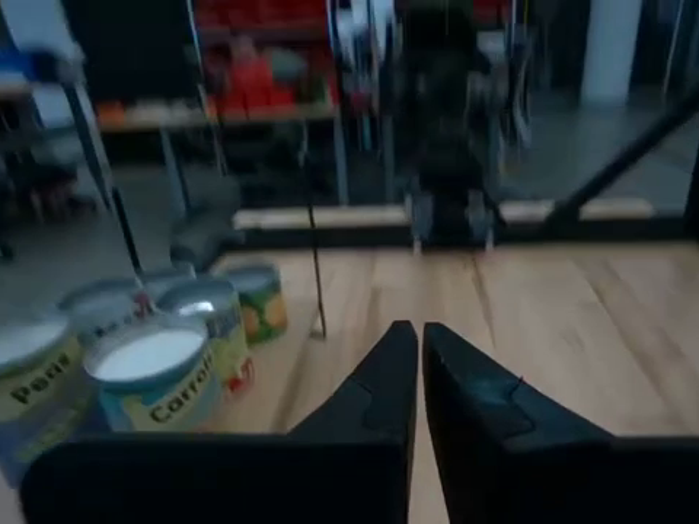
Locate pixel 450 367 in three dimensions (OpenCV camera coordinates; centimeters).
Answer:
(1.7, 1.8, 8.0)

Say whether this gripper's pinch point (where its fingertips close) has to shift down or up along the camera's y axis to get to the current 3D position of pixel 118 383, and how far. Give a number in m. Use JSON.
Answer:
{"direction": "down", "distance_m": 0.044}

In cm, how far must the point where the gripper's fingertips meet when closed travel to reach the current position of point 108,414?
23.3

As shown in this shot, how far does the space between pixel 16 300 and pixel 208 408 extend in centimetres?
299.5

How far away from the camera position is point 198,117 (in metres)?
3.401

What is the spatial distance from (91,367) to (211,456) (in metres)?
0.271

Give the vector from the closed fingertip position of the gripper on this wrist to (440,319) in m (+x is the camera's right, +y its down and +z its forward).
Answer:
(0.088, 0.046, 0.431)

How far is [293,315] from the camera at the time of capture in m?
0.487

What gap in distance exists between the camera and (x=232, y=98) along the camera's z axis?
326.5 centimetres

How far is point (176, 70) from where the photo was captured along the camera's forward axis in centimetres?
365.3

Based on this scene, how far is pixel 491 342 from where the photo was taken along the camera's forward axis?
19.24 inches

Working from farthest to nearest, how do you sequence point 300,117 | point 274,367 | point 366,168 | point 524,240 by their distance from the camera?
point 366,168
point 300,117
point 524,240
point 274,367

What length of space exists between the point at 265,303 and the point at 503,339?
250mm

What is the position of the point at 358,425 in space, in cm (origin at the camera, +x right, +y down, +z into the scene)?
(0.1, 2.1, 6.1)

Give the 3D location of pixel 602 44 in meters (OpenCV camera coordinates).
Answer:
(2.433, -2.100, 4.365)

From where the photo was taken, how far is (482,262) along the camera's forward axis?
0.661m

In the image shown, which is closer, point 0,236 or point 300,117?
point 300,117

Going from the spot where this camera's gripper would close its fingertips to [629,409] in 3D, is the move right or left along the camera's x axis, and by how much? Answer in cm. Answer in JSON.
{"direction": "right", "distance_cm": 22.2}

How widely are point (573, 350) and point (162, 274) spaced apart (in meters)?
0.412

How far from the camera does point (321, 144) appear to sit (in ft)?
11.395

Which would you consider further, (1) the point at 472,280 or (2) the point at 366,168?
(2) the point at 366,168

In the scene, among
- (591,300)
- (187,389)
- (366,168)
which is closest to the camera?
(187,389)

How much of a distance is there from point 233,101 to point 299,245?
110.86 inches

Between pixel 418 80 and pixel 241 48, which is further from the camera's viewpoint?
pixel 241 48

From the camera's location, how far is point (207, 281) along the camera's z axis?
15.19 inches

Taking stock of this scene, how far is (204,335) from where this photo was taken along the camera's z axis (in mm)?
288

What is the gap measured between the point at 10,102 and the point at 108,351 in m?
4.296
